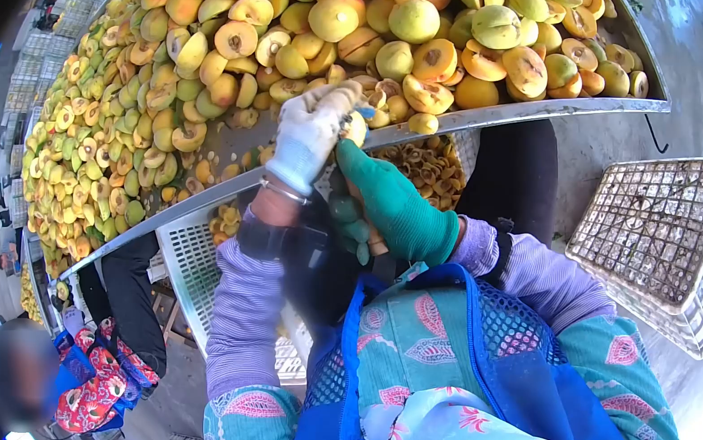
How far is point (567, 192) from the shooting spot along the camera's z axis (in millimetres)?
626

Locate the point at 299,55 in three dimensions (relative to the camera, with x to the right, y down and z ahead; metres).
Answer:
(-0.072, -0.218, 0.313)

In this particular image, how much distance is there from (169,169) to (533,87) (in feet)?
1.88

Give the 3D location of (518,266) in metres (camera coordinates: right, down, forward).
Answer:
(0.160, 0.043, 0.226)

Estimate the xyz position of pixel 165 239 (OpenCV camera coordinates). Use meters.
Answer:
(-0.522, 0.046, 0.641)

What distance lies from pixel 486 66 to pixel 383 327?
0.30 meters

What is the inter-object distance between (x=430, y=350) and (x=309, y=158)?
0.636 feet

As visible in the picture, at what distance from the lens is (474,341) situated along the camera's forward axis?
0.16 meters

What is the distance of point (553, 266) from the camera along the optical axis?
0.730 ft

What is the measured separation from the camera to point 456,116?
28.4 cm

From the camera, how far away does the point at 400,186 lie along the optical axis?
227 millimetres

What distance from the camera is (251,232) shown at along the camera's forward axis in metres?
0.25

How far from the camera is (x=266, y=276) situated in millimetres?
265

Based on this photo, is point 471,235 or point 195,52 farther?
point 195,52

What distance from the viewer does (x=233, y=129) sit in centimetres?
40.7

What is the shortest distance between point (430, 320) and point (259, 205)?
0.627 feet

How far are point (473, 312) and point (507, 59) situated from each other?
0.922ft

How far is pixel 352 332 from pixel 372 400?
0.06 meters

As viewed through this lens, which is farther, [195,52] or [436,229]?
[195,52]

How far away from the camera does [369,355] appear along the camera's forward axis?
0.21m
